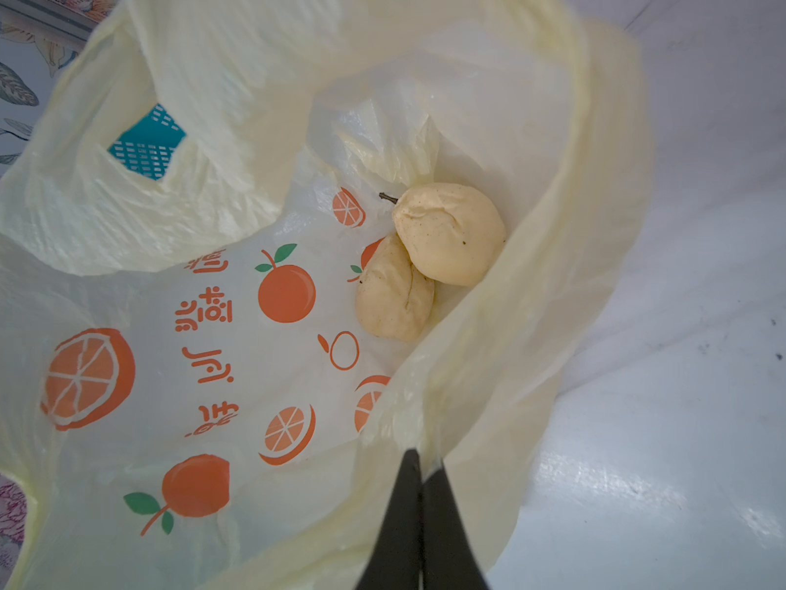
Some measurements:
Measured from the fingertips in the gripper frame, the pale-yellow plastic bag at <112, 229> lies 12.0 cm to the left, 4.8 cm up and 5.9 cm forward.
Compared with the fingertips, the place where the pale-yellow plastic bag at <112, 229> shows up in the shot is higher.
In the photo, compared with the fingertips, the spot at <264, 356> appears higher.
